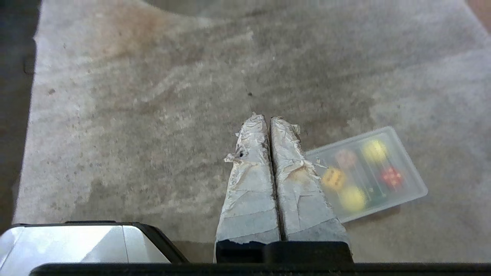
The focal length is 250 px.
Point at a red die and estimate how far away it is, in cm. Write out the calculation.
Position in the image: (391, 175)
Edges: (384, 170), (399, 185)
Apparent size = √((399 − 384)² + (185 − 170)²) = 21 px
Actual size ≈ 5.1 cm
Depth = focal length × actual size / apparent size = 250 × 5.1 / 21 = 60.7 cm
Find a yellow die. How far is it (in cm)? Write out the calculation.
Position in the image: (333, 177)
Edges: (324, 173), (343, 183)
Apparent size = √((343 − 324)² + (183 − 173)²) = 21 px
Actual size ≈ 5.3 cm
Depth = focal length × actual size / apparent size = 250 × 5.3 / 21 = 63.1 cm
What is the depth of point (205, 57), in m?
0.842
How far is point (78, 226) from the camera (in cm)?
43.2
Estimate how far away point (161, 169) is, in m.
0.722
